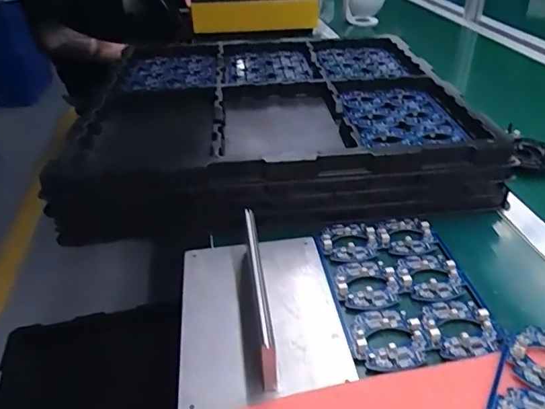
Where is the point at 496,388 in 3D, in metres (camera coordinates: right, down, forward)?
(0.170, 0.139, 0.352)

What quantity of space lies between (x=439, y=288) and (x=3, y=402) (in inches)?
29.37

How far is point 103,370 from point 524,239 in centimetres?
73.6

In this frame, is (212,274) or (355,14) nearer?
(212,274)

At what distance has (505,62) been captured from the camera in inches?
58.00

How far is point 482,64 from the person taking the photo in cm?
149.1

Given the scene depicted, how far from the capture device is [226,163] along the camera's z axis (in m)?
0.529

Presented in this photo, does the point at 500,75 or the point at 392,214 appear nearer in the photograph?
the point at 392,214

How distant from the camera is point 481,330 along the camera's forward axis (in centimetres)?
41.2

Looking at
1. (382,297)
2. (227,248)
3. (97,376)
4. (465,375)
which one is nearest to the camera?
(465,375)

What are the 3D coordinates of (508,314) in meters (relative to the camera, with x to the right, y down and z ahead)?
(0.219, 0.102, 0.432)

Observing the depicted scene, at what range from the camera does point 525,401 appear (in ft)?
1.120

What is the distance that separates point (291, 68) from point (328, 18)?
3.771 ft

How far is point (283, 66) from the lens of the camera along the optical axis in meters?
0.839

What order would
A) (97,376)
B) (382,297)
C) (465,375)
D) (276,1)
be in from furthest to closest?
1. (276,1)
2. (97,376)
3. (382,297)
4. (465,375)

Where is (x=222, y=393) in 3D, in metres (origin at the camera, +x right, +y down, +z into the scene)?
(-0.038, 0.145, 0.370)

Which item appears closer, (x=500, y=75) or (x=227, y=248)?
(x=227, y=248)

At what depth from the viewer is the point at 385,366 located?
1.275 feet

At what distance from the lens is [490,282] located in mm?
476

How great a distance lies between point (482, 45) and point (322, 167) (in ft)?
3.965

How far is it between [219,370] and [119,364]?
57.1cm

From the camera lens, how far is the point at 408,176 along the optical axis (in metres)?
0.533

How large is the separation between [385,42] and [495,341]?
26.18 inches
